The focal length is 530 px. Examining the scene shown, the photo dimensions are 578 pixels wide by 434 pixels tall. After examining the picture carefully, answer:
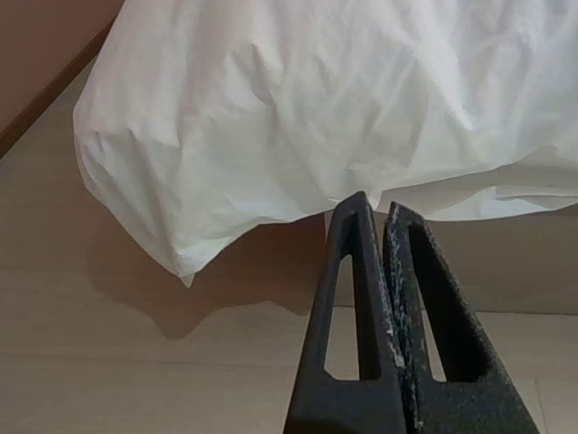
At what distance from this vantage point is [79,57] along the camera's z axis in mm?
1722

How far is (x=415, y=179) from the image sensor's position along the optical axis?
21.38 inches

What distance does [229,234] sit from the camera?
0.656 meters

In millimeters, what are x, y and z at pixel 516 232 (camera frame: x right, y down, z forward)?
(336, 23, 755)

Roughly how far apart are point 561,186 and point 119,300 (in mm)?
765

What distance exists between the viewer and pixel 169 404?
2.703 feet

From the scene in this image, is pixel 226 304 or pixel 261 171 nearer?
pixel 261 171

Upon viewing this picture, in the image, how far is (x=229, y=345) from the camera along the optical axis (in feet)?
2.943

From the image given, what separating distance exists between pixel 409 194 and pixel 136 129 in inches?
12.00

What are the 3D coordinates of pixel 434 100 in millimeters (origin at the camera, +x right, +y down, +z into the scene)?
(137, -110, 496)

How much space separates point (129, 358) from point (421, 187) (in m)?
0.573

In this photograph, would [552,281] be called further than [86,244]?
No

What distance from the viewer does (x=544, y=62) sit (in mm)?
480

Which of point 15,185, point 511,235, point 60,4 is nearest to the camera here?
point 511,235

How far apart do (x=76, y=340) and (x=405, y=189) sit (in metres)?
0.644

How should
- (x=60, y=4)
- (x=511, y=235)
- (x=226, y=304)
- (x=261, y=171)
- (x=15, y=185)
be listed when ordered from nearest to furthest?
(x=261, y=171) → (x=511, y=235) → (x=226, y=304) → (x=15, y=185) → (x=60, y=4)

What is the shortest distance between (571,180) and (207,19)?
44.2 centimetres

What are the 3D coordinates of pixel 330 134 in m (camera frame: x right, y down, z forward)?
(0.043, -0.083, 0.540)

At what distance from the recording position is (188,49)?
22.58 inches

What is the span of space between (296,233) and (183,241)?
0.472m

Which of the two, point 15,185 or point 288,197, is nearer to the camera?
point 288,197

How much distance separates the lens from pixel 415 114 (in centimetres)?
50.6

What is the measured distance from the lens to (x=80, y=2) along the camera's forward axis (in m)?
1.730
